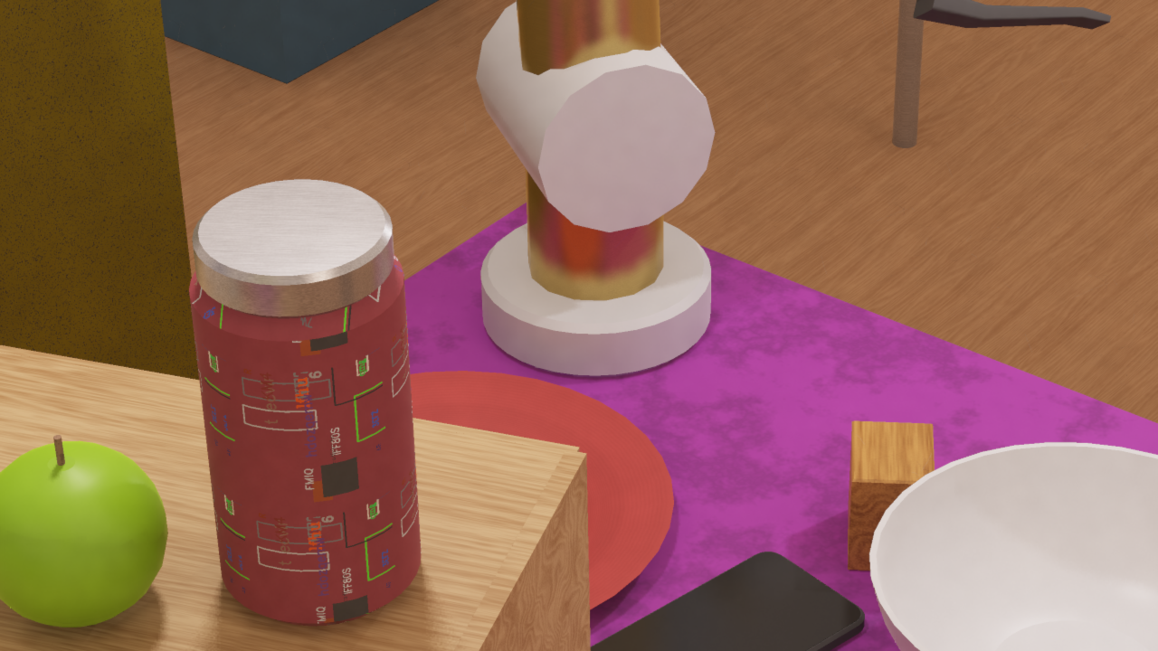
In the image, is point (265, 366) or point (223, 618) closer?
point (265, 366)

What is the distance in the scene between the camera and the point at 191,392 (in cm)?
98.9

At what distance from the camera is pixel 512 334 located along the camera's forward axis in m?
1.489

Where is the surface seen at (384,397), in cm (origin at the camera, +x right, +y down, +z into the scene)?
(-6.0, 2.2, 83.7)

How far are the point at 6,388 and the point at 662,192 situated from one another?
0.522 metres

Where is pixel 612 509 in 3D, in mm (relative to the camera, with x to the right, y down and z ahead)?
(17, 92, 1369)

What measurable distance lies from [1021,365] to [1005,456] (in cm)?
142.2

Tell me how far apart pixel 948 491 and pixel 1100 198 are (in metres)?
1.739

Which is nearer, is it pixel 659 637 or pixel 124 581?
pixel 124 581

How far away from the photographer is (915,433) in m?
1.341

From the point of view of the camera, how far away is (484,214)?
297.4 cm

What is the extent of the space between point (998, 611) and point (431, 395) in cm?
33.2

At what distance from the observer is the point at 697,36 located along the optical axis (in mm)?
3318

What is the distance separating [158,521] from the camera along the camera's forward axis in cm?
86.7

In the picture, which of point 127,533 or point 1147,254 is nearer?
point 127,533

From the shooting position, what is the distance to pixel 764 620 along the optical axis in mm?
1297

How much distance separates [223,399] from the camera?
83.2 cm
